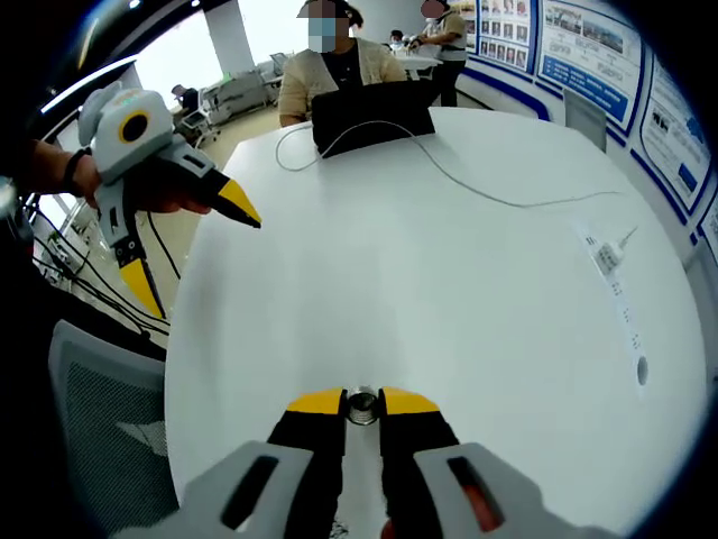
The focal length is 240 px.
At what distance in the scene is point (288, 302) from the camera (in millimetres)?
224

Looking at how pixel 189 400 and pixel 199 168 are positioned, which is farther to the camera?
pixel 189 400

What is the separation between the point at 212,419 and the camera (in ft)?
0.54

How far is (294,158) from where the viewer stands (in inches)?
14.74

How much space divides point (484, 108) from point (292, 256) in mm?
3418

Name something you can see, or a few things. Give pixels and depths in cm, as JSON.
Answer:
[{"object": "laptop", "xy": [370, 113], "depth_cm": 32.3}]

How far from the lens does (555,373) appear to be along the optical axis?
156 mm

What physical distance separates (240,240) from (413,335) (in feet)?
0.79

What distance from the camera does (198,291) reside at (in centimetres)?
24.4

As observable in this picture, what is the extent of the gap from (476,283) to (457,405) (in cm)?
11.8

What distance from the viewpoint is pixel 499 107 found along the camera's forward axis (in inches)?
76.76

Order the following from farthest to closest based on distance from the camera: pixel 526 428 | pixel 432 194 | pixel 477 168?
pixel 477 168
pixel 432 194
pixel 526 428

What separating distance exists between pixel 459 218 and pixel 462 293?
0.10m

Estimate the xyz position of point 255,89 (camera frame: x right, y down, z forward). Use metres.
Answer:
(-1.806, -3.149, 2.678)

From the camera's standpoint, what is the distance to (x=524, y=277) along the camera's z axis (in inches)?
8.34

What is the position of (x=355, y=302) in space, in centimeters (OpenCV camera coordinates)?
(-0.8, 2.3, 21.8)

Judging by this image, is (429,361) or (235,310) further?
(235,310)

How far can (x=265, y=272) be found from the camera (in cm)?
24.7
